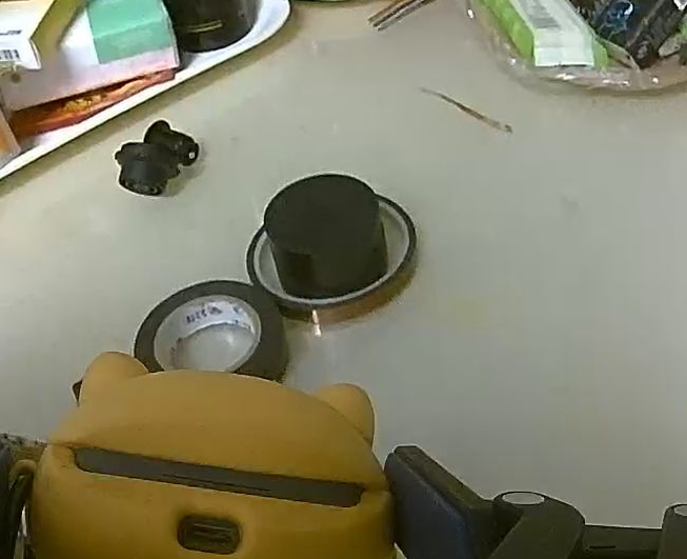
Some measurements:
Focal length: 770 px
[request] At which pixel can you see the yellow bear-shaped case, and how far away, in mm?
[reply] (218, 550), 102 mm
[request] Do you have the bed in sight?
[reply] No
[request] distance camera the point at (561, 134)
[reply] 467 mm
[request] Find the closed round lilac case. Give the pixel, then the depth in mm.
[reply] No closed round lilac case in this image
